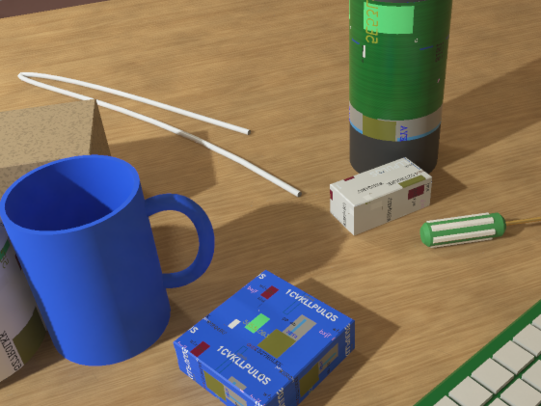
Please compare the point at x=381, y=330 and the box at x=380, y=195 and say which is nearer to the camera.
The point at x=381, y=330
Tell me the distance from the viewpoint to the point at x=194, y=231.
49.7 cm
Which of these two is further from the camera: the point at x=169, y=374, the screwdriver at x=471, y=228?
The screwdriver at x=471, y=228
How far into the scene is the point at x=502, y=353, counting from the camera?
35.8 cm
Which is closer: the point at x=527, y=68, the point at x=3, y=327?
The point at x=3, y=327
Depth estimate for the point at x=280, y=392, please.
33.9 cm
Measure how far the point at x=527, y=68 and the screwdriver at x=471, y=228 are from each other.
30.9 cm
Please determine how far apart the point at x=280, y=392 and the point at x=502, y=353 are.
12.8 cm
